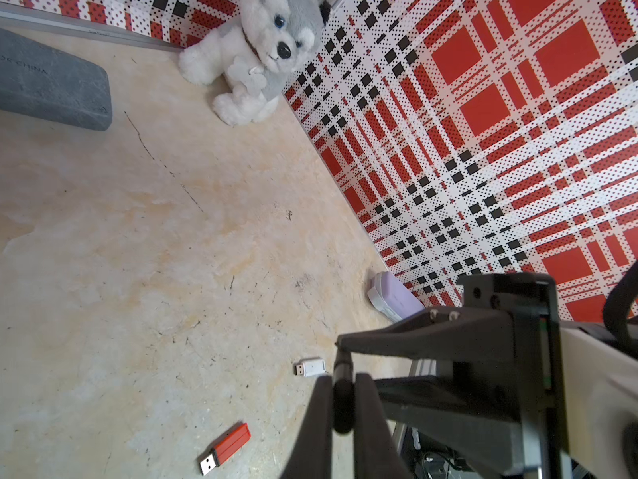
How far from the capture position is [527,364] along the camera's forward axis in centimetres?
11.5

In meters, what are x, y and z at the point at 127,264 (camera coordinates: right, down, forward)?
(-0.197, 0.025, 0.299)

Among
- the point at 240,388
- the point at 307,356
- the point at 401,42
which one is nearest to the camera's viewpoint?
the point at 240,388

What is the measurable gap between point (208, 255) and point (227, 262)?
27mm

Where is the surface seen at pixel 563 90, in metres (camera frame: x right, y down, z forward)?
(0.444, -0.254, 0.447)

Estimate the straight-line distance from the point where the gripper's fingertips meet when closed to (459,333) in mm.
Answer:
65

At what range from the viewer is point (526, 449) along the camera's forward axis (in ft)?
0.36

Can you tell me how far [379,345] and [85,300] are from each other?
27.6 cm

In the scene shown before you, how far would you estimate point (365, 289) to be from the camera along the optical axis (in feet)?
1.88

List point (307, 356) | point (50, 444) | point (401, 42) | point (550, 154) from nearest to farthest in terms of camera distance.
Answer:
point (50, 444) → point (307, 356) → point (550, 154) → point (401, 42)

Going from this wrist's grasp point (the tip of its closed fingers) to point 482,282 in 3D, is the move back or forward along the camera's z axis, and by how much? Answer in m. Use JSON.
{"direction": "forward", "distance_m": 0.054}

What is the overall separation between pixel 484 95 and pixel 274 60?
0.41 meters

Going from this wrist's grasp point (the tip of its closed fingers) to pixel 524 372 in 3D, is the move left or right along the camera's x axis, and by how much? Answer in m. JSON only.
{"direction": "right", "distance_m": 0.085}

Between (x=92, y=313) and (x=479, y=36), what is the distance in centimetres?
69.7

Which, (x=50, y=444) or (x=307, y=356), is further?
(x=307, y=356)

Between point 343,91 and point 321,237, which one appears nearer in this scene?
point 321,237

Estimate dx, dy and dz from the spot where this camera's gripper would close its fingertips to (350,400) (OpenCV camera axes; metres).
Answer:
(0.003, 0.004, 0.000)

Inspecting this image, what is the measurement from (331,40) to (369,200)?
0.36m

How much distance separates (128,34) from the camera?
1.382 feet

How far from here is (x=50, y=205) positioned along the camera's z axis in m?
0.28

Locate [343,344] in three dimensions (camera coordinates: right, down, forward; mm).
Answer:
(13, 50, 138)

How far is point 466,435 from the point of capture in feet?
0.37

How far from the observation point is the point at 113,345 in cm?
26.7

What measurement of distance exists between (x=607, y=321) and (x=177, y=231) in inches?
15.71

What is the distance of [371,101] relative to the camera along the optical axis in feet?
2.04

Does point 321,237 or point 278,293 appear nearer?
point 278,293

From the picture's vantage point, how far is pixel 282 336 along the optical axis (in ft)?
1.28
